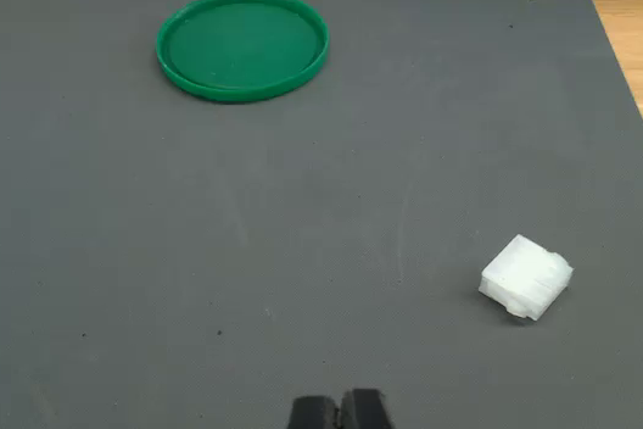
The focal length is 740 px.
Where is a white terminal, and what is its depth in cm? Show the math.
Position in the image: (527, 278)
Endpoints: (496, 256), (556, 299)
Span in pixels = sqrt((556 - 496)^2 + (299 - 256)^2) = 74 px
Physical span: about 2.7 cm
Depth = focal length * physical span / span in pixels = 740 * 2.7 / 74 = 27.0 cm
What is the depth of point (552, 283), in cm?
27.4
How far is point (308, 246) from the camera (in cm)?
30.1
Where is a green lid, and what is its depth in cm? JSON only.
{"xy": [242, 45], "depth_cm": 38.7}
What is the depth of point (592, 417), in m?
0.251
